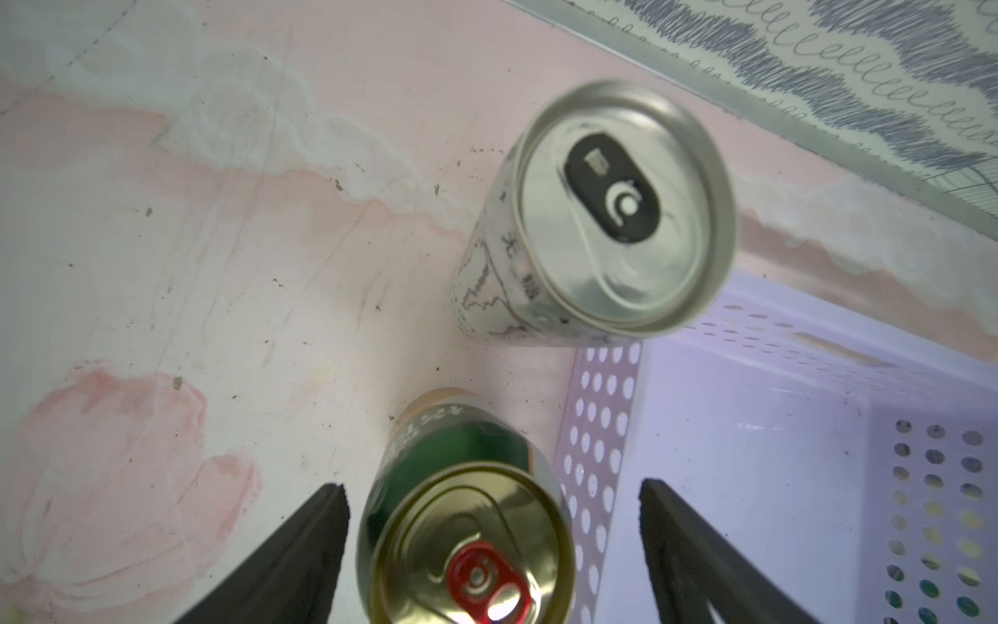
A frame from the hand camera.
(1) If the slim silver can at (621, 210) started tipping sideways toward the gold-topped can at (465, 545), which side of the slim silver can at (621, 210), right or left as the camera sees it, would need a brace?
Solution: Left.
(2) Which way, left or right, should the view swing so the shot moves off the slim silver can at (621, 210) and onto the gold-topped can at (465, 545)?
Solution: Left.
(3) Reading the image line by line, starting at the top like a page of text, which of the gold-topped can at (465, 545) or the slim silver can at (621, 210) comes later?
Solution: The gold-topped can.
